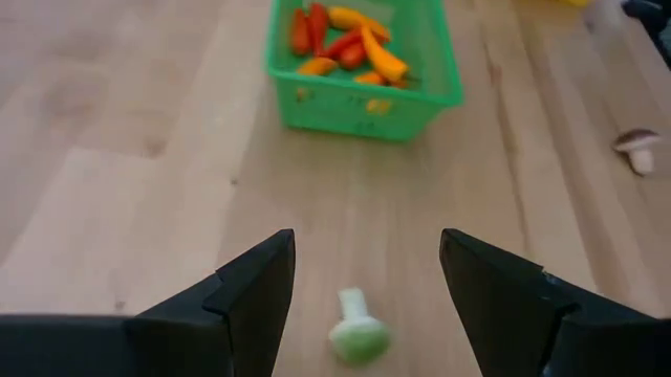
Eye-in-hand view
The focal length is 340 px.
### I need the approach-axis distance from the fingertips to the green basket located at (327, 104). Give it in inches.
Roughly 4.1 in.

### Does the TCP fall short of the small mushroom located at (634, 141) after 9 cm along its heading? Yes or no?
yes

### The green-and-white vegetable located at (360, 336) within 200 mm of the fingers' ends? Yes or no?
yes

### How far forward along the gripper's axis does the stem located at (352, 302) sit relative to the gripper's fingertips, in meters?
Looks like 0.046 m.

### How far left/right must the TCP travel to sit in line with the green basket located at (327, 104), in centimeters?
Best guess: 1.7 cm to the left.

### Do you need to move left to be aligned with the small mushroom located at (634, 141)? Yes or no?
no

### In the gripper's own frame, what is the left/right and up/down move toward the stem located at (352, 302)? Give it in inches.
Shift 0.1 in to the left and 2.2 in down.

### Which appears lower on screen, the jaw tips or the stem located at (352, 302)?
In the image, the stem located at (352, 302) appears lower than the jaw tips.

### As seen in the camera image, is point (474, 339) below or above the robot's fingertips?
In the camera image, point (474, 339) is below the robot's fingertips.

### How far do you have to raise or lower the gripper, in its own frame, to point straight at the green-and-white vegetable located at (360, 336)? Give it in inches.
The gripper should go 2.2 in down.

